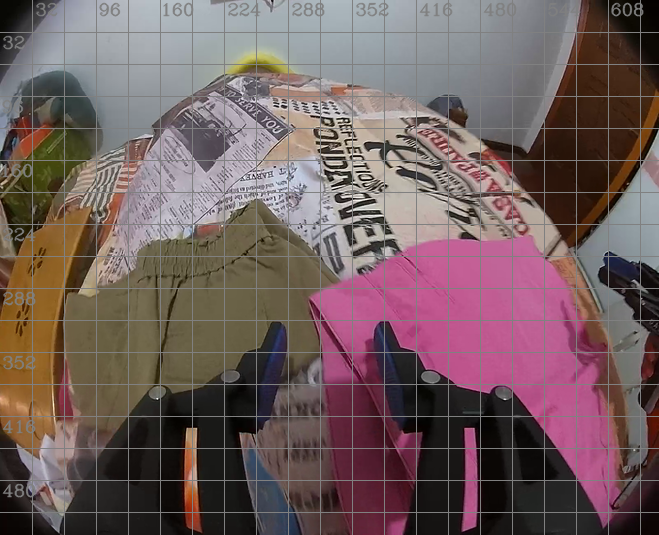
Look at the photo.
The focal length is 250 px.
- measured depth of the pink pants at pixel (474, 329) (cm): 15.1
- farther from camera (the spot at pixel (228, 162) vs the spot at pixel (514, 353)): spot at pixel (228, 162)
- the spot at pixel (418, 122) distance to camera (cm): 40.2
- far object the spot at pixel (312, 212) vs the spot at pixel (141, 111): spot at pixel (141, 111)
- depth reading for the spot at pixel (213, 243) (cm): 27.6
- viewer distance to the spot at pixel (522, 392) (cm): 12.5
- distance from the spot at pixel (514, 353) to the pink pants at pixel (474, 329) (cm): 4.4
